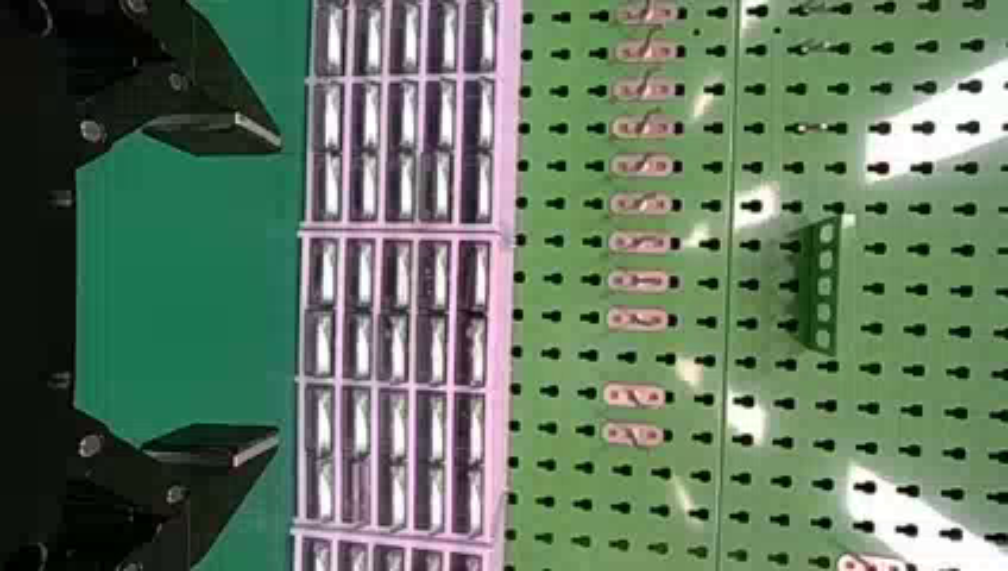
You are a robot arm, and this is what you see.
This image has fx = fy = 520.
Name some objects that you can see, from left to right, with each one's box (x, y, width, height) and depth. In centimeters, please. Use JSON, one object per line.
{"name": "pink plastic organizer rack", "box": [292, 0, 229, 571], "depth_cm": 54.9}
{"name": "shiny metal part", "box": [304, 312, 31, 66], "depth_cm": 55.6}
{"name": "shiny metal part", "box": [304, 385, 31, 72], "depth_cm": 56.0}
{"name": "shiny metal part", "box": [309, 238, 29, 69], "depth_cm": 56.0}
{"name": "shiny metal part", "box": [311, 152, 31, 69], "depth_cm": 56.0}
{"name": "shiny metal part", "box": [314, 83, 28, 69], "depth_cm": 55.4}
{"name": "shiny metal part", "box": [314, 2, 33, 74], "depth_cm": 55.0}
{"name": "shiny metal part", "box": [349, 314, 24, 67], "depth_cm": 55.3}
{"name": "shiny metal part", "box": [349, 388, 22, 71], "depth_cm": 55.6}
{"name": "shiny metal part", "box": [359, 2, 24, 74], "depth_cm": 55.2}
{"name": "shiny metal part", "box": [478, 79, 16, 71], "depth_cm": 53.5}
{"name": "green pegboard", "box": [509, 0, 499, 571], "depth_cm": 64.6}

